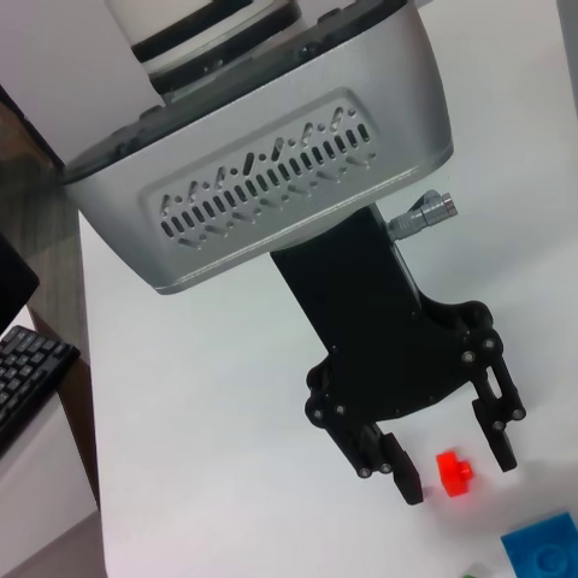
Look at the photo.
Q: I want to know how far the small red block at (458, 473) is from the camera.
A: ~13.4 in
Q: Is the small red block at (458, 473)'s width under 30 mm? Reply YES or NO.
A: YES
